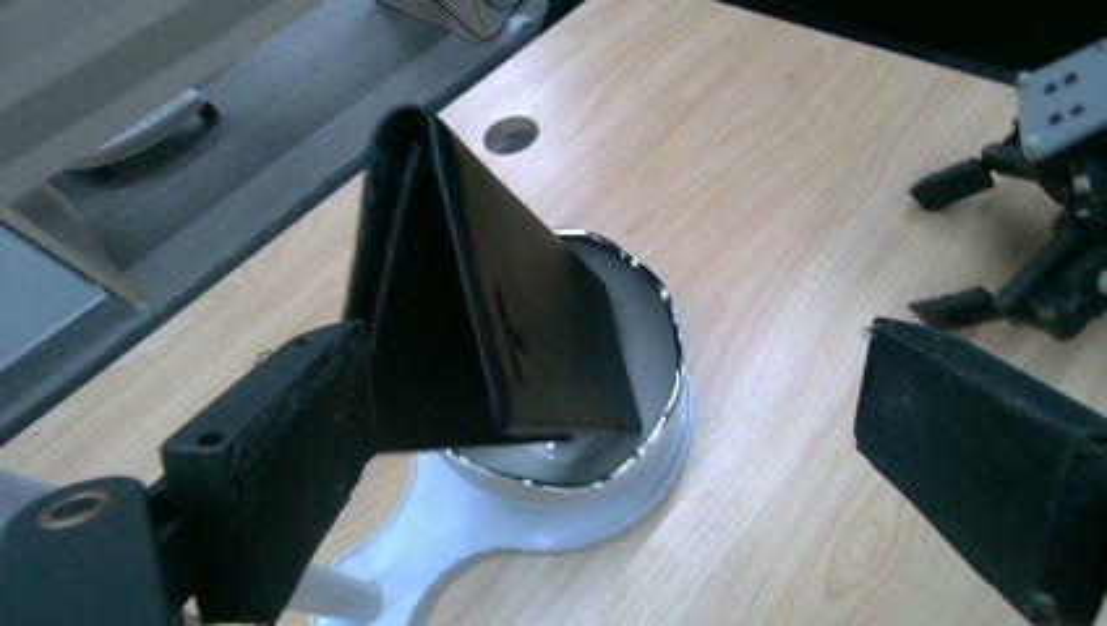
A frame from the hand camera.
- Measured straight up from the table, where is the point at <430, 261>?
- Its height is 20 cm.
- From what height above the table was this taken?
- It's 32 cm up.
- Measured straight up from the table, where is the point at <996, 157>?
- Its height is 4 cm.
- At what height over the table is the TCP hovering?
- I'd estimate 22 cm.
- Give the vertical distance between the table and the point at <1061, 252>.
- It's 6 cm up.
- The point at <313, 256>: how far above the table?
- Its height is 0 cm.
